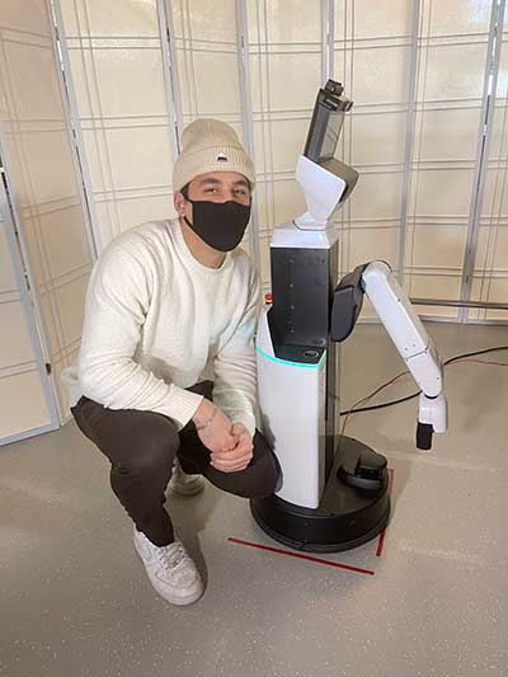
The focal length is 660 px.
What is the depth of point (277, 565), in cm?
163.0
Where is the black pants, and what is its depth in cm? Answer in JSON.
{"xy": [155, 460], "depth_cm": 140.2}
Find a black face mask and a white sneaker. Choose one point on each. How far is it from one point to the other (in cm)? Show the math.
Black face mask: at (219, 222), depth ≈ 145.4 cm
White sneaker: at (170, 570), depth ≈ 153.1 cm
Offset in the image plane ≈ 80.3 cm
Depth offset = 153.1 - 145.4 = 7.7 cm
Total distance = sqrt(offset in the image plane^2 + depth offset^2) = sqrt(80.3^2 + 7.7^2) = 80.7 cm
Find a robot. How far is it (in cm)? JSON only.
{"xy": [307, 362], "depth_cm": 146.1}
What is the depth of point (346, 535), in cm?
163.9
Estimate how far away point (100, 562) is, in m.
1.664
